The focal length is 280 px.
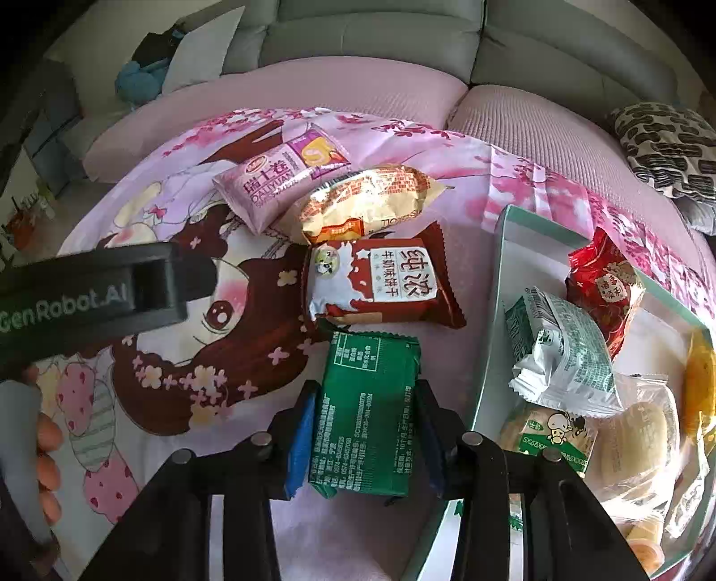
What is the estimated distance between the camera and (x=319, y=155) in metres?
0.177

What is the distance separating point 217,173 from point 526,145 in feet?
1.244

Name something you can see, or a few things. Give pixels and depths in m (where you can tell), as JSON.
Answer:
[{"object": "white-green pack", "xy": [564, 352], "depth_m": 0.089}, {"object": "pink roll-cake pack", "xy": [278, 178], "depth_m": 0.167}, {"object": "red bag", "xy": [603, 286]}, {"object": "red-brown biscuit pack", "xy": [384, 281], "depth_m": 0.133}, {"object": "grey sofa", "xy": [358, 40]}, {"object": "green snack packet", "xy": [367, 410], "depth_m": 0.107}]

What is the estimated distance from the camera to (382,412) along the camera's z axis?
0.107 meters

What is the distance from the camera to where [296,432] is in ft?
0.272

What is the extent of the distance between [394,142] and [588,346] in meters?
0.247

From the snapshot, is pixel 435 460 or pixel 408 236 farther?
pixel 408 236

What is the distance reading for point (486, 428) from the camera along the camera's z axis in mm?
115

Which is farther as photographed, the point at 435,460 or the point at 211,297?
the point at 211,297

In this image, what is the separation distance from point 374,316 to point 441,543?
0.118m

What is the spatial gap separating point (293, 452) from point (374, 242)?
107mm

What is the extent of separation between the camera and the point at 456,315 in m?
0.133

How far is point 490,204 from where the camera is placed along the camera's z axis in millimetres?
191

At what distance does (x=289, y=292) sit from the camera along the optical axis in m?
0.157

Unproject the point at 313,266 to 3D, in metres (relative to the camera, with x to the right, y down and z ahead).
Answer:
(-0.025, -0.025, 0.136)

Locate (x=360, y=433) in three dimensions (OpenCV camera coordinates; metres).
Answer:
(-0.001, 0.047, 0.103)

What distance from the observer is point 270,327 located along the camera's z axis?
0.147 m
